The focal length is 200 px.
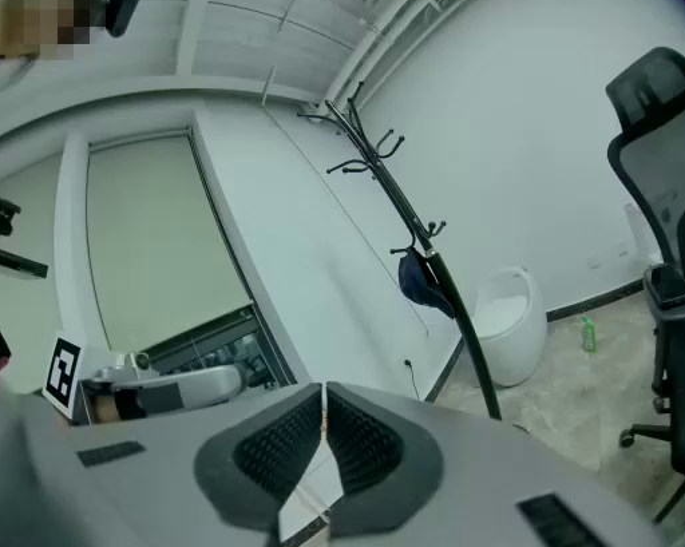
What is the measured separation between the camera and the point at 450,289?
2.228ft

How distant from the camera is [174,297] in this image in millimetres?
792

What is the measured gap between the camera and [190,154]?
1.066 m

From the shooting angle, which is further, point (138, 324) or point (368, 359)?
point (368, 359)

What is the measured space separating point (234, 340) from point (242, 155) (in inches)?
44.22

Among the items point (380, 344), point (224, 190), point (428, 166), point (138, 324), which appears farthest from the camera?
point (428, 166)

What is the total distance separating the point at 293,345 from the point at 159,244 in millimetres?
888

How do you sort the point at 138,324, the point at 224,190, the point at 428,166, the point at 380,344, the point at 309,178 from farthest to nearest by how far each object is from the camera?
the point at 428,166 > the point at 309,178 > the point at 380,344 > the point at 224,190 > the point at 138,324

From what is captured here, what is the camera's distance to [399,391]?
1123mm

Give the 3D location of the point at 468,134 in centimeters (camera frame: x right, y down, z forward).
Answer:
(100.2, -108.7, 130.2)

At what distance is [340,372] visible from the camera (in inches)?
37.38

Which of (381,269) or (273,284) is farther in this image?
(381,269)

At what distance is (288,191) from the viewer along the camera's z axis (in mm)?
1195

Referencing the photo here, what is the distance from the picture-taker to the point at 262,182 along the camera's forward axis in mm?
1109

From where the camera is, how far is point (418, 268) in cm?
70.7

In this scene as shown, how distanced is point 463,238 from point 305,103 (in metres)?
1.939

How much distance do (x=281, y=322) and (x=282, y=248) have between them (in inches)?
15.50

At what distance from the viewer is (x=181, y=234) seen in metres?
0.899

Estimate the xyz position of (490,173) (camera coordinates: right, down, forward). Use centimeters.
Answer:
(114.5, -77.7, 131.7)

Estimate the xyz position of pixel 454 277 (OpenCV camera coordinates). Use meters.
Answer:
(1.053, 0.029, 1.803)

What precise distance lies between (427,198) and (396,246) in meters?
0.563

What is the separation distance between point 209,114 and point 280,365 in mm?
1769

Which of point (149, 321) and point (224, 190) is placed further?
point (224, 190)
